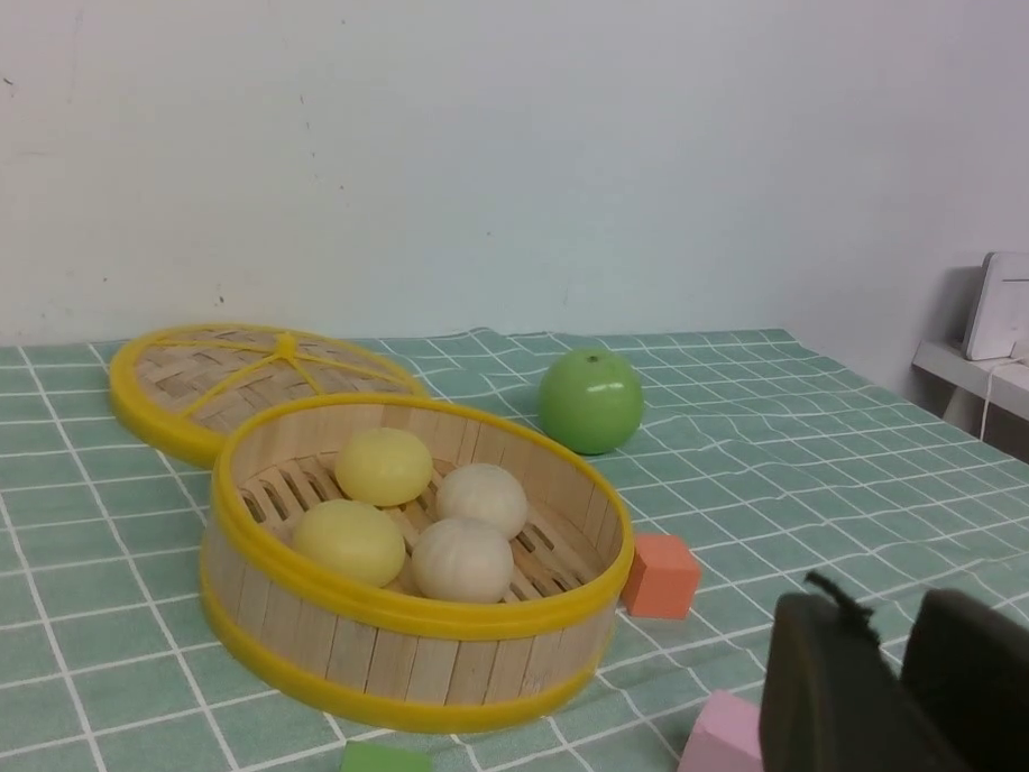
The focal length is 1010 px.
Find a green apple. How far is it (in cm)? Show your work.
Pixel: (590, 391)
Opposite edges: (539, 402), (643, 402)
Size in pixels = 643 − 539 = 104 px
Physical size ≈ 7.6 cm
Distance = focal length × physical size / size in pixels = 1010 × 7.6 / 104 = 73.8 cm
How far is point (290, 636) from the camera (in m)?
0.446
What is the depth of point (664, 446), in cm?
82.1
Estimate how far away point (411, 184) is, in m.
0.839
